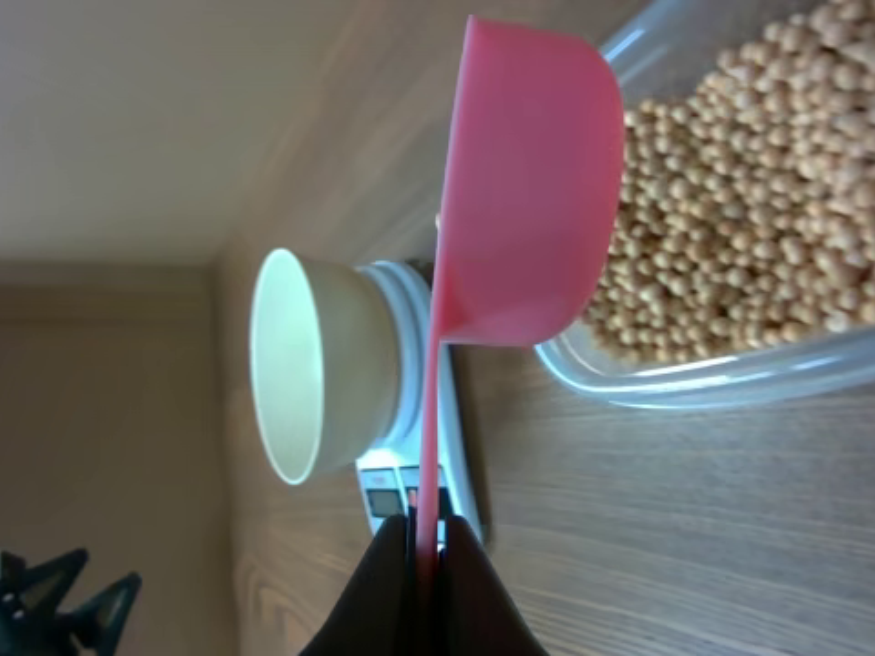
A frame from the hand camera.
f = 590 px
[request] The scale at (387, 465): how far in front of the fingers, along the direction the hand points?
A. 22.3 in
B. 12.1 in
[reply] B
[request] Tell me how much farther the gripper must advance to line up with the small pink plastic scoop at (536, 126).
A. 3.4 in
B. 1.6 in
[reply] B
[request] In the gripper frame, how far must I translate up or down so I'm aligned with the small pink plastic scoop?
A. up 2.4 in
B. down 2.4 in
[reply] A
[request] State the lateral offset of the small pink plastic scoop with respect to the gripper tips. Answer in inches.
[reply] right 0.8 in
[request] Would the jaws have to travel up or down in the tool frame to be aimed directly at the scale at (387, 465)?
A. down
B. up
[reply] A
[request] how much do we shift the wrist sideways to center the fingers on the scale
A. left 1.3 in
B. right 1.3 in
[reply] A
